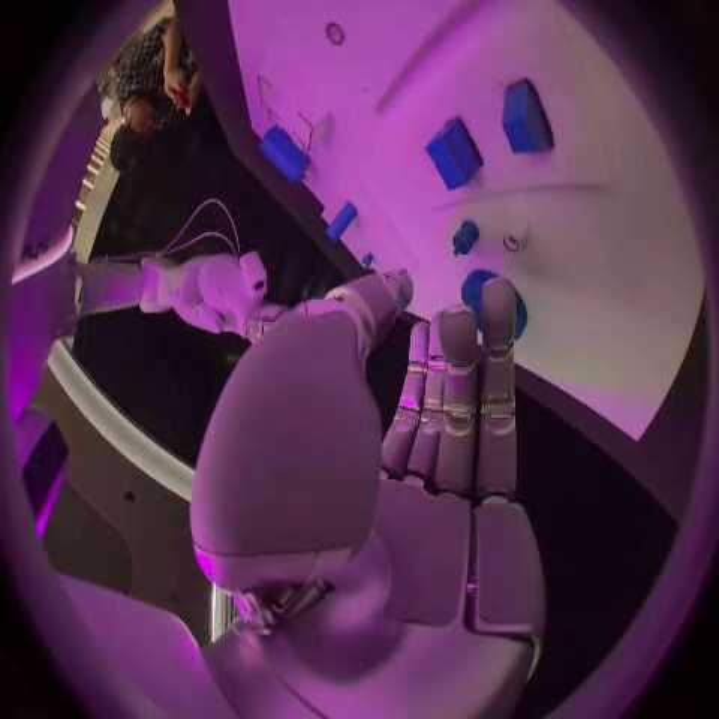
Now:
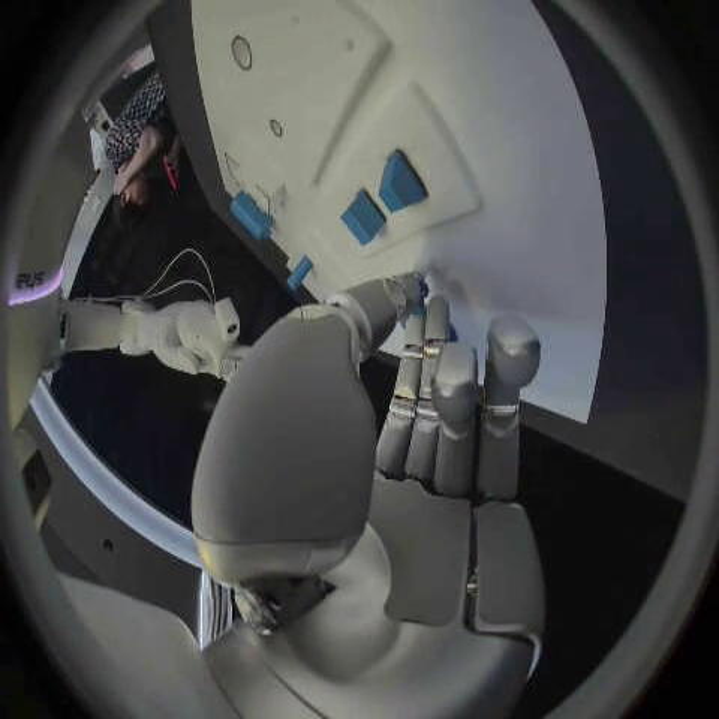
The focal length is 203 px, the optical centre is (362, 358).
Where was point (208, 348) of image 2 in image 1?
[233, 306]
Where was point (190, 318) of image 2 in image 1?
[213, 273]
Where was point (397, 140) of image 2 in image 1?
[526, 65]
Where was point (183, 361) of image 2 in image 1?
[205, 320]
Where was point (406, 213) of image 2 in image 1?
[516, 162]
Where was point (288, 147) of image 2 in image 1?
[347, 61]
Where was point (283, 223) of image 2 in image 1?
[324, 164]
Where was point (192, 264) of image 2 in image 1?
[215, 215]
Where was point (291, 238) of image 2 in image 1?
[332, 183]
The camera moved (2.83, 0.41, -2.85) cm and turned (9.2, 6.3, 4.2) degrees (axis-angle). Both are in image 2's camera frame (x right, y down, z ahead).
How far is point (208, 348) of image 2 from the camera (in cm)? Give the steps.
In image 1: (233, 306)
Lens distortion: too large to triangulate
Depth by eye ≈ 29.3 cm
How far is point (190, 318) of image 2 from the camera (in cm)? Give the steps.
In image 1: (213, 273)
Lens distortion: too large to triangulate
Depth by eye ≈ 27.1 cm
